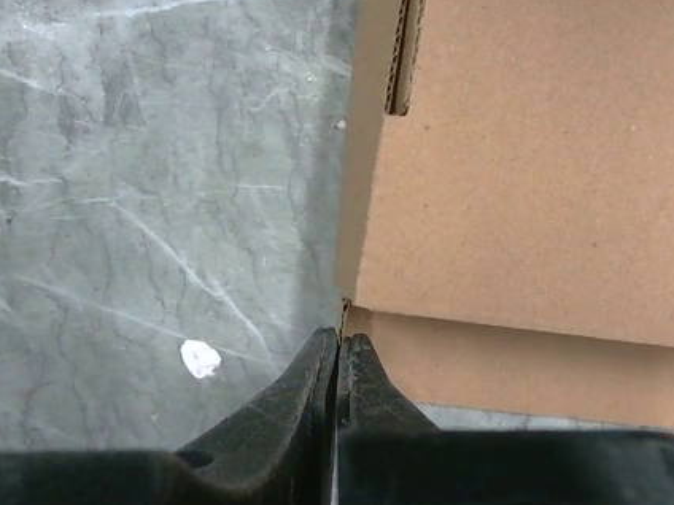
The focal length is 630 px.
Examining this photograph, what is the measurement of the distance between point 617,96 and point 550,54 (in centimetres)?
1.7

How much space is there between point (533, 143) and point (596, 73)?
2.0 centimetres

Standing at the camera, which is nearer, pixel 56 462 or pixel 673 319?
pixel 56 462

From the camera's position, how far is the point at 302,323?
0.16 meters

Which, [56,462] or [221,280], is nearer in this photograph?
[56,462]

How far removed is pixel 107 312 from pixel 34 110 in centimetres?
5.1

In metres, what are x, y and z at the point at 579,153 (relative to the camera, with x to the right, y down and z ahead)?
(0.051, -0.021, 0.130)

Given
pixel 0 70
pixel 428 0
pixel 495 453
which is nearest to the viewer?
pixel 495 453

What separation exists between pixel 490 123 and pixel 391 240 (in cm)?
3.1

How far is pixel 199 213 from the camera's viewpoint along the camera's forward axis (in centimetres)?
15.6

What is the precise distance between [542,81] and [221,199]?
0.08 meters

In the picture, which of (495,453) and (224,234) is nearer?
(495,453)

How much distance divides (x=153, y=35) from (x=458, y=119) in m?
0.08

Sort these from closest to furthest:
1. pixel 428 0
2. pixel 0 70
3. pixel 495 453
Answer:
pixel 495 453 < pixel 428 0 < pixel 0 70

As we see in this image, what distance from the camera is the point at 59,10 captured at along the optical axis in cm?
14.8

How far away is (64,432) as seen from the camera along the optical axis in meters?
0.16

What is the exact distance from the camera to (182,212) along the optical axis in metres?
0.15

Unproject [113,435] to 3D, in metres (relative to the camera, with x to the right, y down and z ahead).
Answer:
(-0.057, 0.047, 0.161)

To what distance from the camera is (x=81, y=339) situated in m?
0.16

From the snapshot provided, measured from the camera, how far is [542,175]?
0.13 m

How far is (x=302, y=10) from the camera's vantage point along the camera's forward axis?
0.15m

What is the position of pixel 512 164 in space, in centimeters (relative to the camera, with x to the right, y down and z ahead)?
(3.7, -1.8, 12.9)

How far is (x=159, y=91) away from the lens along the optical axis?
152mm
